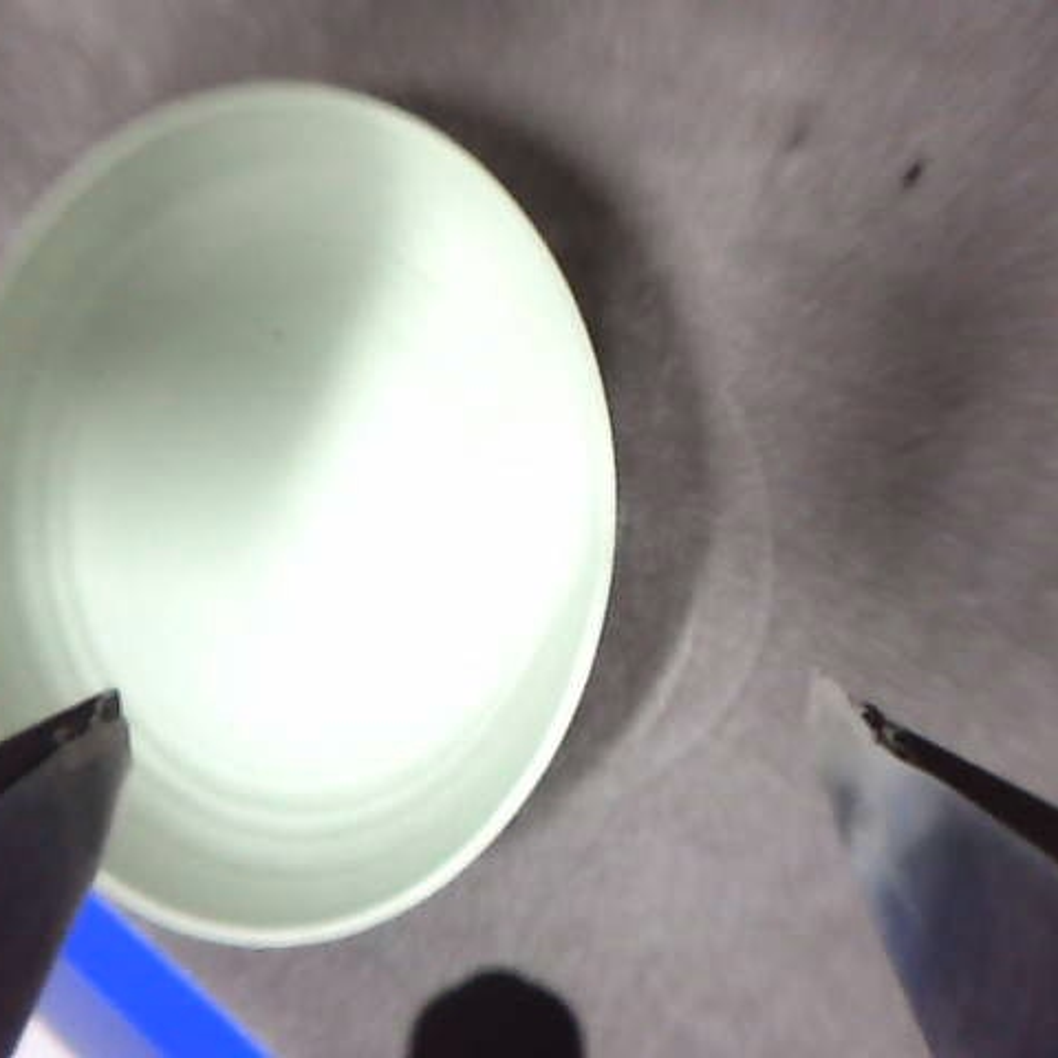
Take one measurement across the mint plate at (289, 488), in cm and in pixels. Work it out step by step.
Real size ~ 19.6 cm
Edge pixels: (245, 946), (311, 87)
Size in the image = sqrt((311 - 245)**2 + (946 - 87)**2) = 862 px
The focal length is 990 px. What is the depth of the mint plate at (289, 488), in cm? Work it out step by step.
Distance = focal length * real size / size in the image = 990 * 19.6 / 862 = 22.5 cm
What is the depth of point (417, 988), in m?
0.240
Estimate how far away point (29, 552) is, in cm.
28.5
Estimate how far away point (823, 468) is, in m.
0.199
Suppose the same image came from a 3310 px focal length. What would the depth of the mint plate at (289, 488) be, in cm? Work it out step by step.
Distance = focal length * real size / size in the image = 3310 * 19.6 / 862 = 75.3 cm
